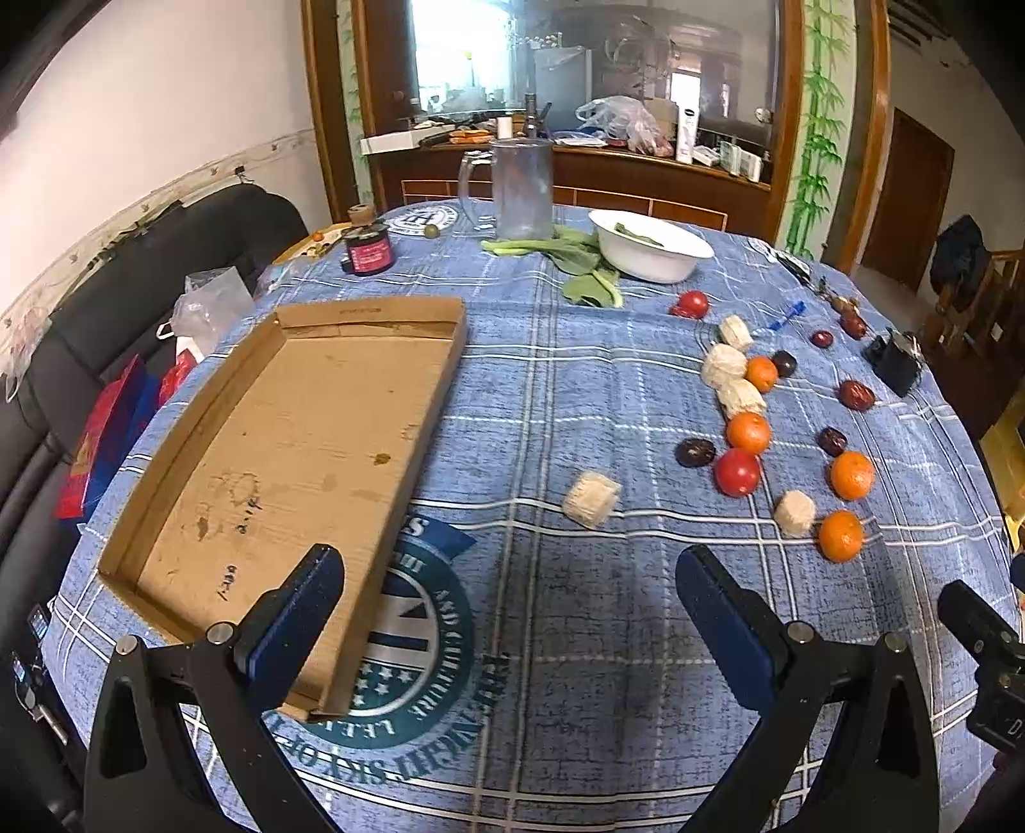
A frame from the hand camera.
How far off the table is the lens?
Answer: Approximately 193mm.
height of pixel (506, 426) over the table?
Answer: Approximately 0mm.
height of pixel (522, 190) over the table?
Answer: Approximately 81mm.
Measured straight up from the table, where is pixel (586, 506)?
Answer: Approximately 18mm.
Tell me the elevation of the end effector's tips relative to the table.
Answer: Approximately 73mm.
